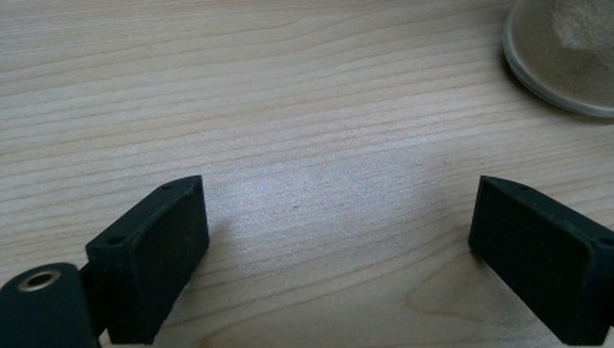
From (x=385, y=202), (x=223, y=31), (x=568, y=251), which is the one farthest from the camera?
(x=223, y=31)

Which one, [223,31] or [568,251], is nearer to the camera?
[568,251]

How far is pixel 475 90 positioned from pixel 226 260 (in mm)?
128

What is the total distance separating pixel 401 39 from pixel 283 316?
0.14m

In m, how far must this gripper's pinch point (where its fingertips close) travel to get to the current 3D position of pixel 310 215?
0.01

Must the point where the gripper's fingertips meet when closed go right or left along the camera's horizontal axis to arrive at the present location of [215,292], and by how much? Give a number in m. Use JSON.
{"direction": "left", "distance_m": 0.039}

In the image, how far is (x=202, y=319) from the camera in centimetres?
9.6

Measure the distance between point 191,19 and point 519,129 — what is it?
0.17 metres

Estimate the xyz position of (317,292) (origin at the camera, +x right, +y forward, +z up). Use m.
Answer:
(0.003, 0.102, -0.038)

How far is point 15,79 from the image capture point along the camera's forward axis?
0.14 m

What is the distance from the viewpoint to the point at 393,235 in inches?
4.37

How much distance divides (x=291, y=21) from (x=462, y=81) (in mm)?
91

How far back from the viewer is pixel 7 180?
11.6 centimetres

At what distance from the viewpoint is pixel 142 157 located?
4.88 inches

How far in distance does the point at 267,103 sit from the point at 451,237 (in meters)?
0.09

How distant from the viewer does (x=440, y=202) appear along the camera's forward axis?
0.12m

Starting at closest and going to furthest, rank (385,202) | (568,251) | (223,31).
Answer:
(568,251) → (385,202) → (223,31)

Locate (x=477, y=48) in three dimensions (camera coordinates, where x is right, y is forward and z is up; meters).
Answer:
(0.085, 0.156, 0.063)

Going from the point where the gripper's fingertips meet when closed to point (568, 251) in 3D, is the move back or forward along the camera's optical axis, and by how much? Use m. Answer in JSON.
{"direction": "back", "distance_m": 0.051}

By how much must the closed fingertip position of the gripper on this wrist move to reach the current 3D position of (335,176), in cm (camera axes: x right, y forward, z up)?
(0.1, 0.7, 0.7)

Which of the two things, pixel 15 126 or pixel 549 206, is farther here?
pixel 15 126

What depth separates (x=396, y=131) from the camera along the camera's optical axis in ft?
0.43

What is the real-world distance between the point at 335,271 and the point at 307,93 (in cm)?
7.9

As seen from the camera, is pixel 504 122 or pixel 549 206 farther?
pixel 504 122

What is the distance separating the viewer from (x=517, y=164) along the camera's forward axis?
12.2 cm

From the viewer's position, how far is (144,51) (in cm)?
15.4

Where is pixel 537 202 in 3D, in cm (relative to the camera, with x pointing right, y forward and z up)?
(5.4, 7.3, -0.6)
